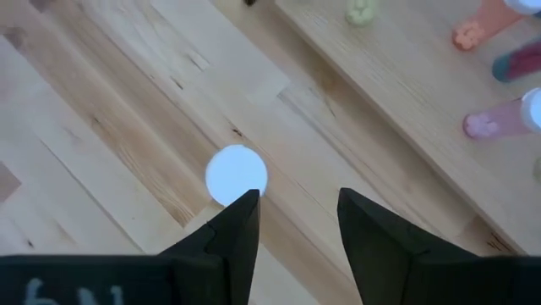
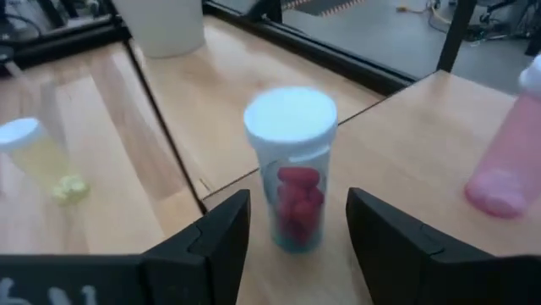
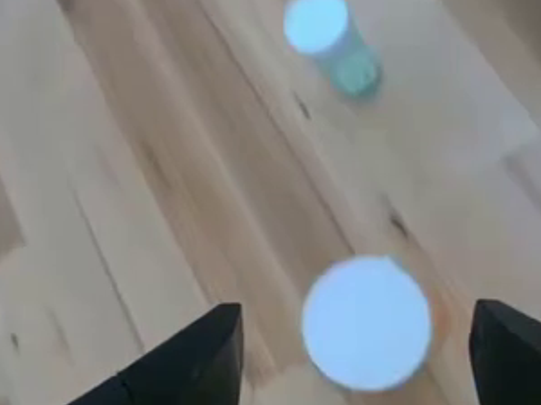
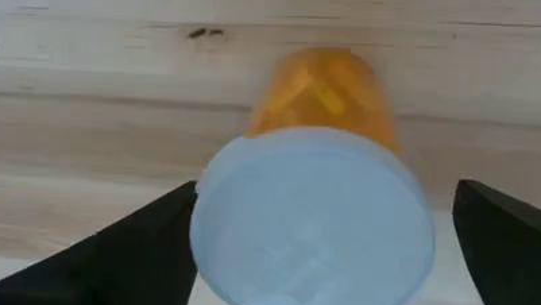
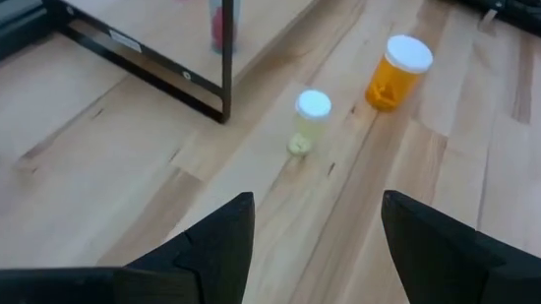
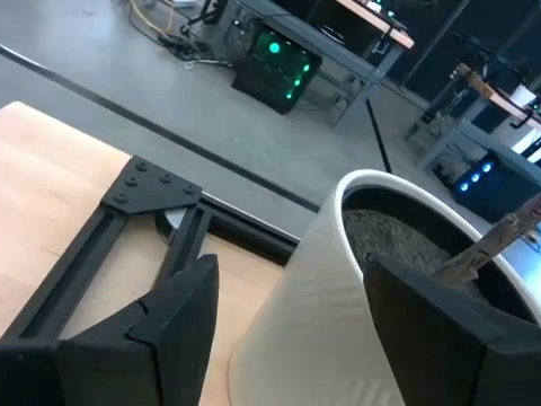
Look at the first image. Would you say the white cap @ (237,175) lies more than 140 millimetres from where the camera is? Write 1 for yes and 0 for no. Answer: 1
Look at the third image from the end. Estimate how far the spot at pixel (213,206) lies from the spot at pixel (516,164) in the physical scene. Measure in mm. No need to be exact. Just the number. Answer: 107
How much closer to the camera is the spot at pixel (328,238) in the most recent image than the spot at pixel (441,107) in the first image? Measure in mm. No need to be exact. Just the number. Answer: 67
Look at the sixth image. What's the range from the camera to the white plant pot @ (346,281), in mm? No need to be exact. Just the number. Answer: 136
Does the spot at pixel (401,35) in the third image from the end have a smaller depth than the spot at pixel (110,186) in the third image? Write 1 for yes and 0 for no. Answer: 1
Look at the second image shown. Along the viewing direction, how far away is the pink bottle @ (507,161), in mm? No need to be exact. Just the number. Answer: 103
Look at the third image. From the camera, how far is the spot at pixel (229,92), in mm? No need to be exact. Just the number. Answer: 312
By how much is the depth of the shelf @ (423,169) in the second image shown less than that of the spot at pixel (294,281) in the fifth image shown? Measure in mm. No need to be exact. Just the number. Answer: 93
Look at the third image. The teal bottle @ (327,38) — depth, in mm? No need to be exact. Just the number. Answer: 224
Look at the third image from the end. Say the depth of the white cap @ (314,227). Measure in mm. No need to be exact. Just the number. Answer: 78
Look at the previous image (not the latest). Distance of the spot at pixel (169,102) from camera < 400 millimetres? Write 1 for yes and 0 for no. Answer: 1
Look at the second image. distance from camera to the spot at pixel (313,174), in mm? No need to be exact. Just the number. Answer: 80
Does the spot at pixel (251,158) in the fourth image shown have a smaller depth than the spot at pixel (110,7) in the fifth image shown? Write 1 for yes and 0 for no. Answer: 1
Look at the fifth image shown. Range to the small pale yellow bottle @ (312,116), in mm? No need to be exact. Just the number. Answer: 237
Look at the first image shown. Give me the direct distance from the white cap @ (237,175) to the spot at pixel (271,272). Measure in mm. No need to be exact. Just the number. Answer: 116
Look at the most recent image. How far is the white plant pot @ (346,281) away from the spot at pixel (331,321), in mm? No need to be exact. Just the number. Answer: 18
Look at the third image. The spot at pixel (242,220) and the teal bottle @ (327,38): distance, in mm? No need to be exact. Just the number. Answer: 108
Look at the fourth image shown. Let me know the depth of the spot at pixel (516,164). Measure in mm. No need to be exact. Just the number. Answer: 138
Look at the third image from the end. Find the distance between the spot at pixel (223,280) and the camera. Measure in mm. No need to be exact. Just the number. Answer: 89
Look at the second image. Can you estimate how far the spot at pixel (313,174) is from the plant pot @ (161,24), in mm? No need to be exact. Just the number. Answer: 362
